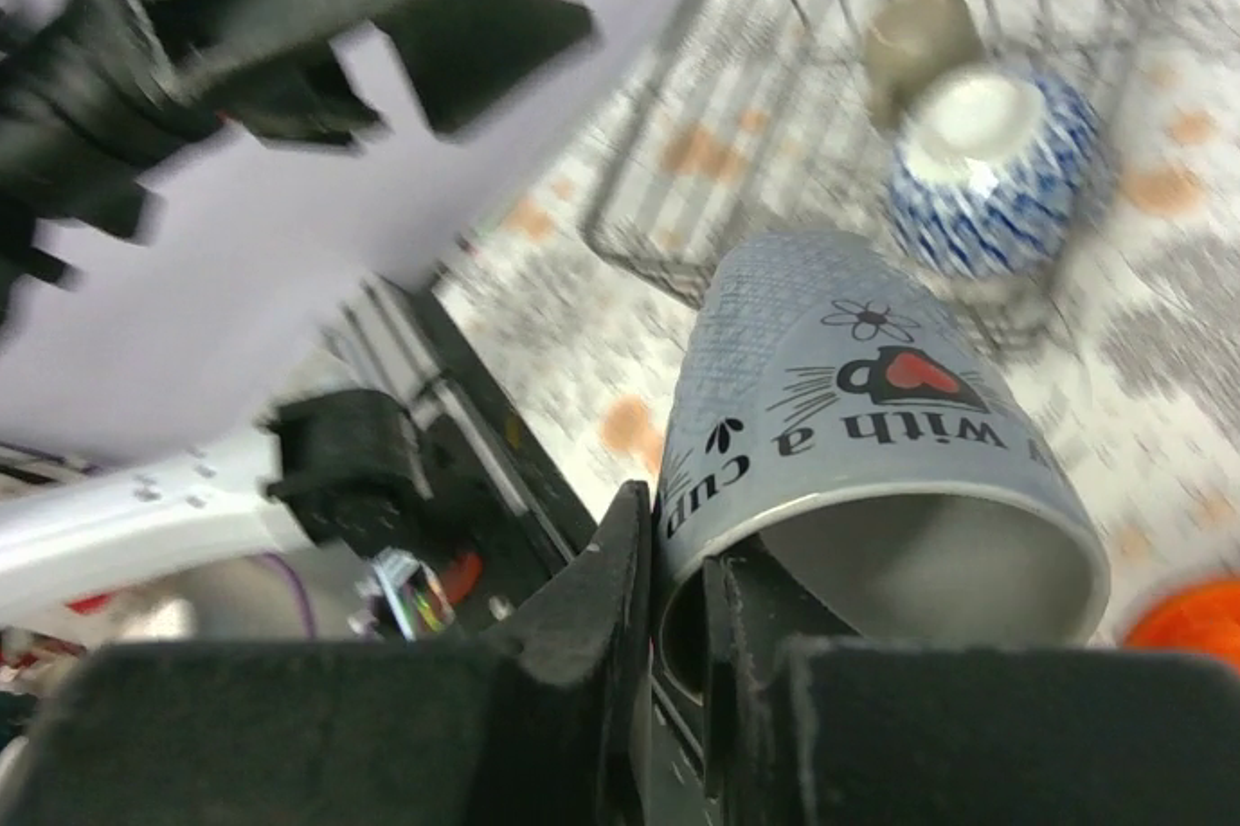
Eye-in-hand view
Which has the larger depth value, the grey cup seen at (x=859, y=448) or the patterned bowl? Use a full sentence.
As for the grey cup seen at (x=859, y=448) and the patterned bowl, the farther away is the patterned bowl.
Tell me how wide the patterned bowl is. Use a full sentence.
Measured across, the patterned bowl comes to 9.5 cm.
